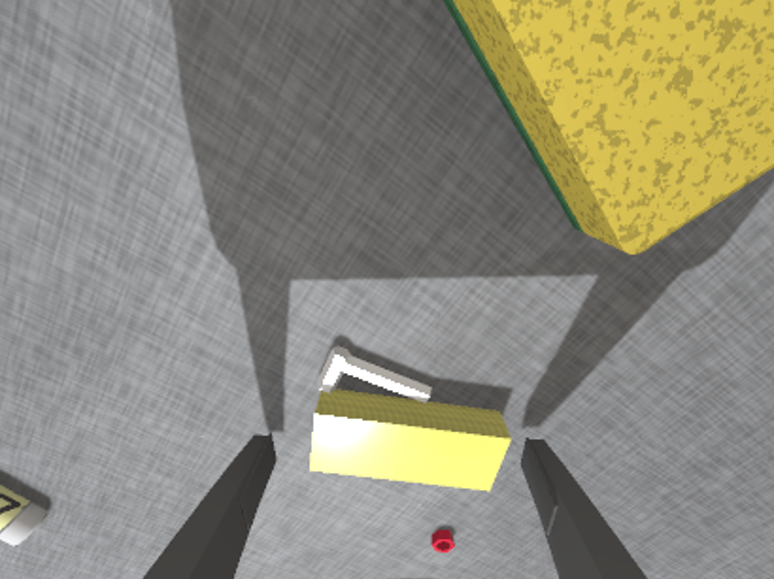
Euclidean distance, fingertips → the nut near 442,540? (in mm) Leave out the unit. 66
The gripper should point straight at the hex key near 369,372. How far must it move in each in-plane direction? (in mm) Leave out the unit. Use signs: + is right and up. -10, 32
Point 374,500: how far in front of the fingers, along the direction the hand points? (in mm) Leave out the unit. 10
